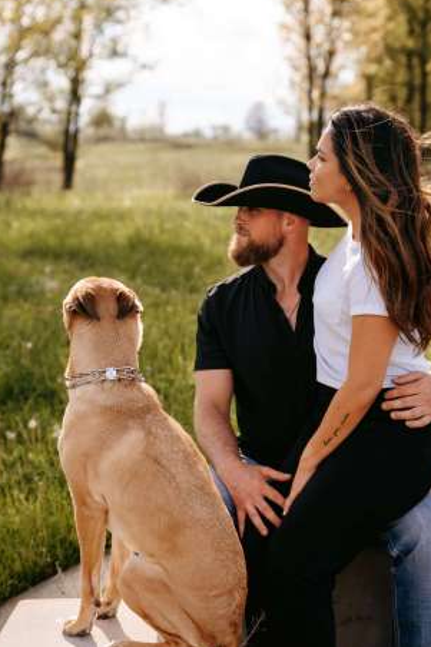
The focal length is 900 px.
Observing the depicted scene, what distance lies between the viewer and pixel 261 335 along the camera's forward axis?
13.2 feet

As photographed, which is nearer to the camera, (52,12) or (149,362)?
(149,362)

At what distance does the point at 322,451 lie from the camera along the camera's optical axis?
333 centimetres

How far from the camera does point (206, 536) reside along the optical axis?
304cm

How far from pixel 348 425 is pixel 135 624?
1076mm

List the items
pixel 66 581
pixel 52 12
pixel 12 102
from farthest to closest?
pixel 12 102
pixel 52 12
pixel 66 581

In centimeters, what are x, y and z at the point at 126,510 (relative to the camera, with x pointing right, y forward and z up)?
(-30, 307, -64)

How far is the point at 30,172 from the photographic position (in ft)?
126

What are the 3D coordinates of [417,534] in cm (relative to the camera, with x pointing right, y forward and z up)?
(75, 335, -78)

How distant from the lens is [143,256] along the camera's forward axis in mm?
12498

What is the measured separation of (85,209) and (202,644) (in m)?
14.6

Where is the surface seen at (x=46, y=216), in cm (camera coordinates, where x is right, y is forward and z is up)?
(-300, 1604, 189)

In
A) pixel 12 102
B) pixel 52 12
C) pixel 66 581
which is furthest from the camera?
pixel 12 102

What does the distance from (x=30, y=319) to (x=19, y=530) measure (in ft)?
14.4

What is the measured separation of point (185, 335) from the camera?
8418mm

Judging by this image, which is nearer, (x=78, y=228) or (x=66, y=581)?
(x=66, y=581)

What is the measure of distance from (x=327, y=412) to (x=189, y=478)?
57 cm

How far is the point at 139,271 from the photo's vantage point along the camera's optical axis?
11.6m

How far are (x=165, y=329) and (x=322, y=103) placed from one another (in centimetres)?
2353

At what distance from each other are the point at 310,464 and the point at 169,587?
0.71m

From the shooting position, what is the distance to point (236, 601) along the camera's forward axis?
3077mm

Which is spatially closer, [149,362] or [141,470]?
[141,470]

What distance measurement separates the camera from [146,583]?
3.01 m
